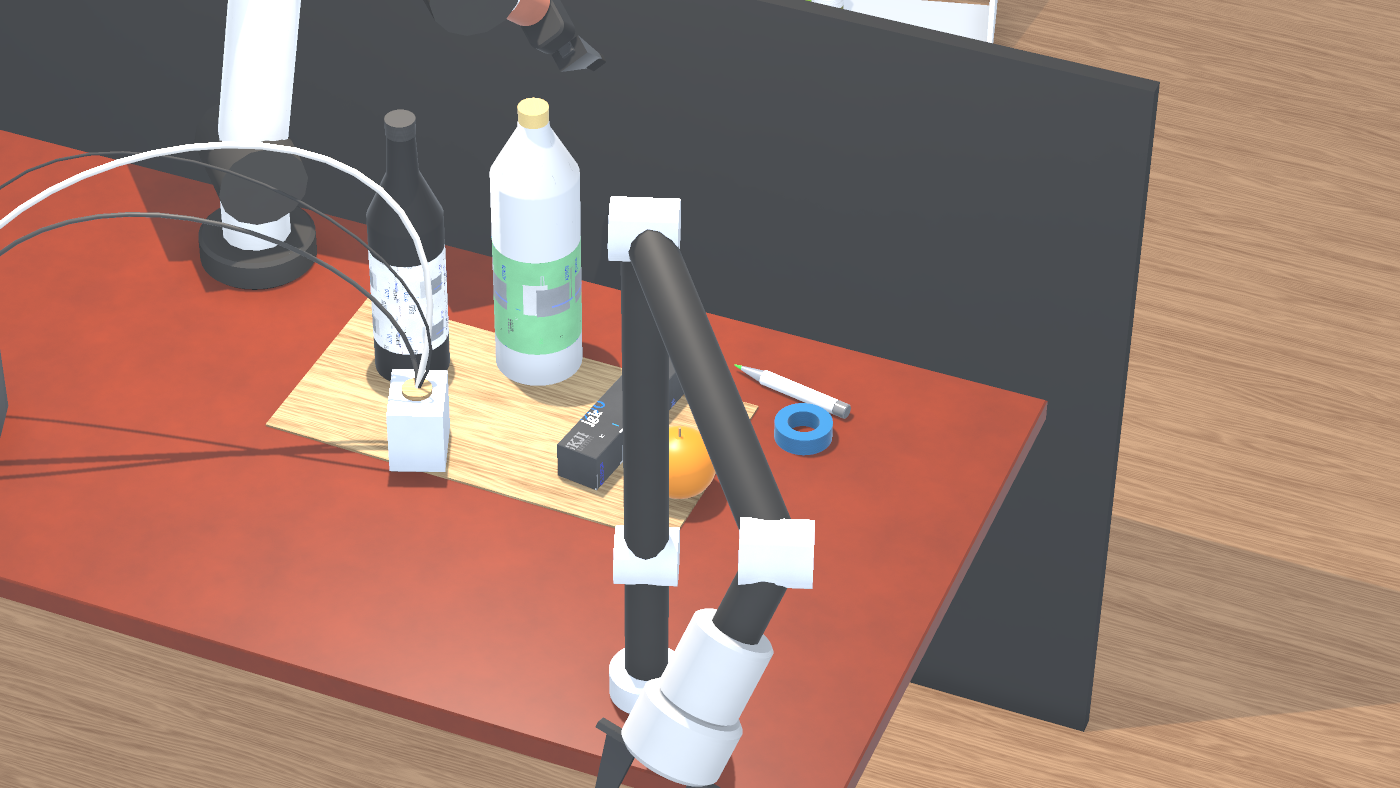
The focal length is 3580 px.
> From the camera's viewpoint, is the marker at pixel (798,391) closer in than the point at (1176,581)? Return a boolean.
True
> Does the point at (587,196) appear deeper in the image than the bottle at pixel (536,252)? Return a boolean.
True
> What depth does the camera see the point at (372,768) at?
I'd say 4.20 m.
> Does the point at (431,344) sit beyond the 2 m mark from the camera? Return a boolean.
True
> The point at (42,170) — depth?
Its depth is about 3.89 m.
